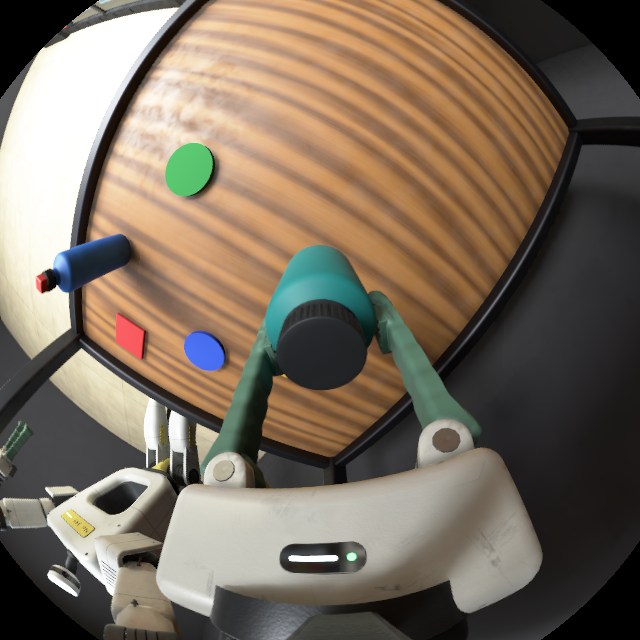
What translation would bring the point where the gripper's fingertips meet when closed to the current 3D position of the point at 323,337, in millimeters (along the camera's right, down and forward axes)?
(-3, 6, -72)

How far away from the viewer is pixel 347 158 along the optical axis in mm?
284

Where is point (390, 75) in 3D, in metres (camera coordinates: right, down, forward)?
(0.111, -0.383, 0.210)

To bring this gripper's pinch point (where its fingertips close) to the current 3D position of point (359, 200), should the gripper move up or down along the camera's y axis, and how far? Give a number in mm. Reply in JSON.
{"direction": "up", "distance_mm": 179}

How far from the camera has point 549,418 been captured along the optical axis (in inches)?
11.88

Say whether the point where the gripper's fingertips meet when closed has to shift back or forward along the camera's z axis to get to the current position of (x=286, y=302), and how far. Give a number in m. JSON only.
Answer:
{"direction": "back", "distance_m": 0.055}

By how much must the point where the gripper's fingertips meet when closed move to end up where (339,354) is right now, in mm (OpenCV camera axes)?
(4, 14, -68)

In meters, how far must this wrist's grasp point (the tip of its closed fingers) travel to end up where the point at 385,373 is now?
0.32

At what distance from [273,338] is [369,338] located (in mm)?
56

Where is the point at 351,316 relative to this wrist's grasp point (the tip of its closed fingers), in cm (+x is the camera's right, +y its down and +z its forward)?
(1.0, -0.4, -6.5)

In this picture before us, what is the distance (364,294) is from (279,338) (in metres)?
0.05

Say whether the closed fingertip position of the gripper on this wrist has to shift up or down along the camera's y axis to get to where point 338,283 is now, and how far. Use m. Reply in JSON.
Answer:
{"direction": "up", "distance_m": 0.021}

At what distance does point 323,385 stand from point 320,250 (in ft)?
0.36

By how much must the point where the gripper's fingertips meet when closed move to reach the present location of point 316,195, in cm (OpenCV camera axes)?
(-1.0, -18.4, 13.3)

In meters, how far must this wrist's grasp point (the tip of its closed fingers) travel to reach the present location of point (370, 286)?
0.22

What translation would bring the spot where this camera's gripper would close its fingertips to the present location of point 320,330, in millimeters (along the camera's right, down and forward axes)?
(-5, 2, -74)

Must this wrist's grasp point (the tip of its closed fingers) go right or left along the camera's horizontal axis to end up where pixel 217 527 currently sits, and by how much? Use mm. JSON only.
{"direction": "left", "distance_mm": 31}

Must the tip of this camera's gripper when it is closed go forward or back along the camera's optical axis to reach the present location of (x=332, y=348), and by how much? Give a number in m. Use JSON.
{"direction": "back", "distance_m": 0.070}

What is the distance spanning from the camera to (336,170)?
292mm

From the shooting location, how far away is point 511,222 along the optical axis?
31.1 centimetres
